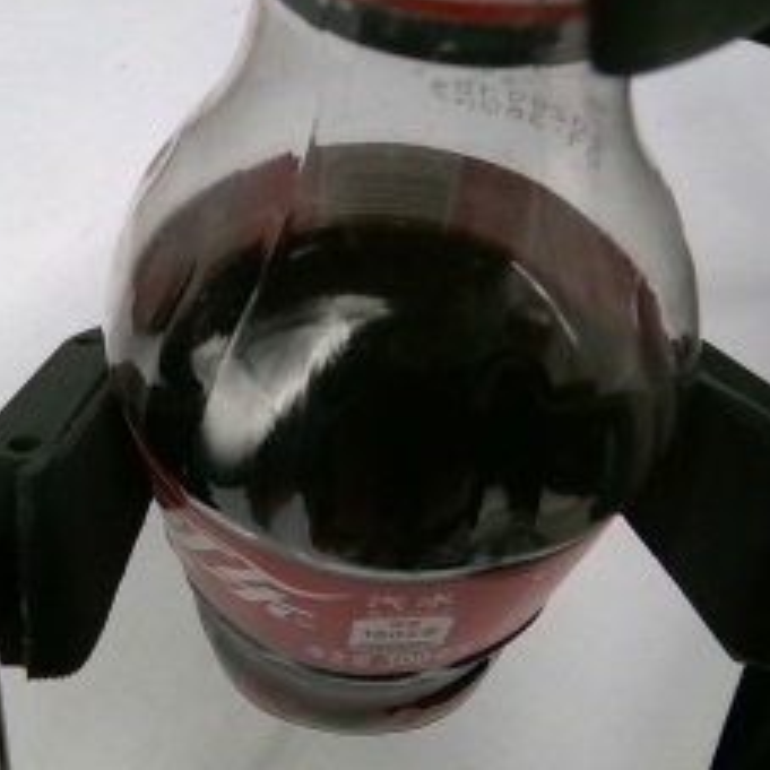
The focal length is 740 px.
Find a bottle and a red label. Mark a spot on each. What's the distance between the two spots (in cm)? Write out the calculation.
Bottle: pixel (401, 344), depth ≈ 6.6 cm
Red label: pixel (354, 625), depth ≈ 8.0 cm
Offset across the image ≈ 3.0 cm
Depth offset = 8.0 - 6.6 = 1.4 cm
Straight-line distance = sqrt(offset across the image^2 + depth offset^2) = sqrt(3.0^2 + 1.4^2) = 3.3 cm
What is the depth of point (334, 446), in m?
0.068
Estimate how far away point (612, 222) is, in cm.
6.9
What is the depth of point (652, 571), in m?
0.221
